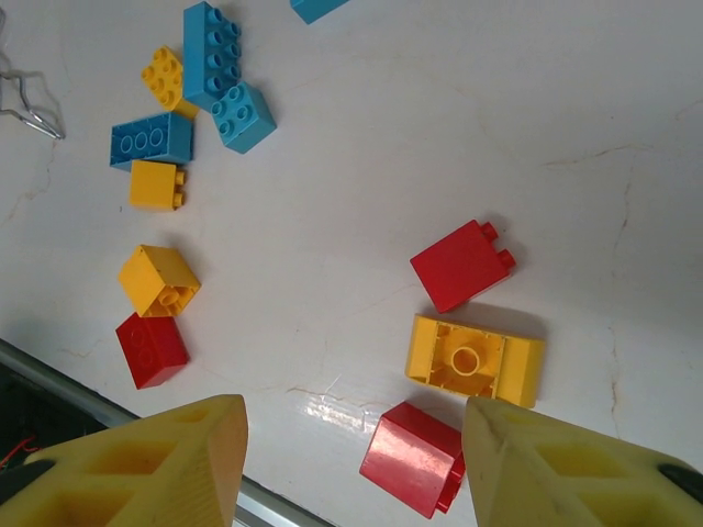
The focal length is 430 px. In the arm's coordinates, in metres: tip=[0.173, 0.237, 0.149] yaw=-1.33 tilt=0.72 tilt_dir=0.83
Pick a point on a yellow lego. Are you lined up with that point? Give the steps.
Yellow lego: pixel (453, 357)
Going straight down, the gripper lands at: (466, 362)
Error right in the image: about -0.006 m
Error up in the image: about 0.002 m
Image right, in the arm's axes = (cos(yaw), sin(yaw)) = (cos(-1.33), sin(-1.33)) = (0.238, -0.971)
Image up, in the arm's axes = (-sin(yaw), cos(yaw)) = (0.971, 0.238)
Move = error right * image right + error up * image up = -0.006 * (0.238, -0.971) + 0.002 * (0.971, 0.238) = (0.001, 0.006) m
Goal = tip + move = (0.173, 0.237) + (0.001, 0.006) = (0.174, 0.243) m
Length of the move = sqrt(0.001^2 + 0.006^2) = 0.006 m
Lined up (within 0.02 m)? 0.006 < 0.02, so yes
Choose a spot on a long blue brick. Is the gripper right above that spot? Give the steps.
Long blue brick: pixel (211, 48)
Going straight down, the gripper lands at: (466, 362)
Error right in the image: about -0.157 m
Error up in the image: about 0.194 m
Image right, in the arm's axes = (cos(yaw), sin(yaw)) = (cos(-1.33), sin(-1.33)) = (0.238, -0.971)
Image up, in the arm's axes = (-sin(yaw), cos(yaw)) = (0.971, 0.238)
Move = error right * image right + error up * image up = -0.157 * (0.238, -0.971) + 0.194 * (0.971, 0.238) = (0.151, 0.199) m
Goal = tip + move = (0.173, 0.237) + (0.151, 0.199) = (0.324, 0.436) m
Length of the move = sqrt(0.151^2 + 0.199^2) = 0.250 m
Lined up (within 0.02 m)? 0.250 >= 0.02, so no
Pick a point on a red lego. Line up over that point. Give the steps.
Red lego: pixel (413, 460)
Going straight down, the gripper lands at: (466, 362)
Error right in the image: about -0.022 m
Error up in the image: about -0.044 m
Image right, in the arm's axes = (cos(yaw), sin(yaw)) = (cos(-1.33), sin(-1.33)) = (0.238, -0.971)
Image up, in the arm's axes = (-sin(yaw), cos(yaw)) = (0.971, 0.238)
Move = error right * image right + error up * image up = -0.022 * (0.238, -0.971) + (-0.044) * (0.971, 0.238) = (-0.048, 0.011) m
Goal = tip + move = (0.173, 0.237) + (-0.048, 0.011) = (0.125, 0.248) m
Length of the move = sqrt((-0.048)^2 + 0.011^2) = 0.049 m
Lined up already (within 0.02 m)? 0.049 >= 0.02, so no
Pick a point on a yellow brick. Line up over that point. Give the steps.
Yellow brick: pixel (162, 76)
Going straight down, the gripper lands at: (466, 362)
Error right in the image: about -0.209 m
Error up in the image: about 0.191 m
Image right, in the arm's axes = (cos(yaw), sin(yaw)) = (cos(-1.33), sin(-1.33)) = (0.238, -0.971)
Image up, in the arm's axes = (-sin(yaw), cos(yaw)) = (0.971, 0.238)
Move = error right * image right + error up * image up = -0.209 * (0.238, -0.971) + 0.191 * (0.971, 0.238) = (0.136, 0.248) m
Goal = tip + move = (0.173, 0.237) + (0.136, 0.248) = (0.309, 0.485) m
Length of the move = sqrt(0.136^2 + 0.248^2) = 0.283 m
Lined up already (within 0.02 m)? 0.283 >= 0.02, so no
